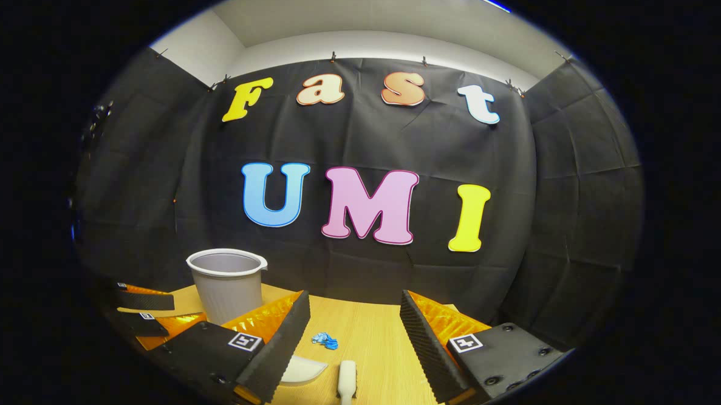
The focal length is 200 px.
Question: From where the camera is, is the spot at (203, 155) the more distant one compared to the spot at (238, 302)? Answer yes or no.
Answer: Yes.

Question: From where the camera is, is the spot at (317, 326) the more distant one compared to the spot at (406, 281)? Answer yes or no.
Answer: No.

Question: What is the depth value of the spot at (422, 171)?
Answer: Around 672 millimeters.

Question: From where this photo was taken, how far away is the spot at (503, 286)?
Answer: Around 600 millimeters.

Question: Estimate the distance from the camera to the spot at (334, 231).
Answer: Around 672 millimeters.

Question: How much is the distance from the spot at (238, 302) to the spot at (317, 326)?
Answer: Around 263 millimeters.

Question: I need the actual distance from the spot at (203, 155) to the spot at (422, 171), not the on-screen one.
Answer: Around 1048 millimeters.

